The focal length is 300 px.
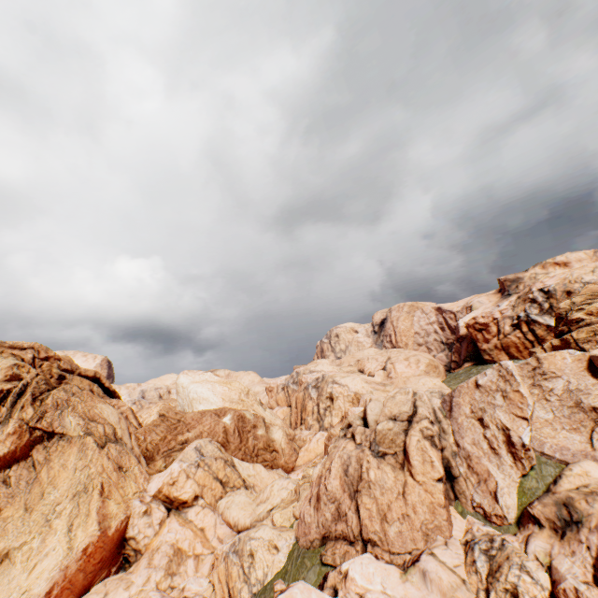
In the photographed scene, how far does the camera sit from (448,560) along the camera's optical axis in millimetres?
14578

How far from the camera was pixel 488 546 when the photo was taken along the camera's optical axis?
47.1ft

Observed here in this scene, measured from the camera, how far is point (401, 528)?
17391mm

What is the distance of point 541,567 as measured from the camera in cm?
1242

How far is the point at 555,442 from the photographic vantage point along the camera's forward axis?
1681 cm

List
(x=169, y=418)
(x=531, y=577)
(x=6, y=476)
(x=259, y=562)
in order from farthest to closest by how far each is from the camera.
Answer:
1. (x=169, y=418)
2. (x=6, y=476)
3. (x=259, y=562)
4. (x=531, y=577)

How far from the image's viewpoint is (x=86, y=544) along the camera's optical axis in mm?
26141

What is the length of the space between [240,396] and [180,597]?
34.1 m

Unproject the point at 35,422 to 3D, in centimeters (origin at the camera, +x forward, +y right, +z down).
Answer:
(3055, -2687, 1265)

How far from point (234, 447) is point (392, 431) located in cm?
3027

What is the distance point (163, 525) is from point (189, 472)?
543cm

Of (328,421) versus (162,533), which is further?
(328,421)

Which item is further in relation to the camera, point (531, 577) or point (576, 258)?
point (576, 258)

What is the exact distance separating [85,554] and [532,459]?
35.5m

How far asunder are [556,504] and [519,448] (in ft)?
9.78

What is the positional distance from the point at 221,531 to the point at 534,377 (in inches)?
1282

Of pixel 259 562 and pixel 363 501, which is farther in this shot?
pixel 259 562

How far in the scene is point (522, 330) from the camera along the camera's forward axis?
206 ft

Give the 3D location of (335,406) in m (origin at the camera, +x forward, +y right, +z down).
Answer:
(65.94, 8.14, 23.80)

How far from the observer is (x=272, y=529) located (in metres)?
24.5

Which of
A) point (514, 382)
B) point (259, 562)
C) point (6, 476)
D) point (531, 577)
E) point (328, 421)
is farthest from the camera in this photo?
point (328, 421)

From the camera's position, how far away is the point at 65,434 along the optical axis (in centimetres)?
3272

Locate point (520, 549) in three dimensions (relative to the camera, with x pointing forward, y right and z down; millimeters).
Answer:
(13398, 9944, 11242)
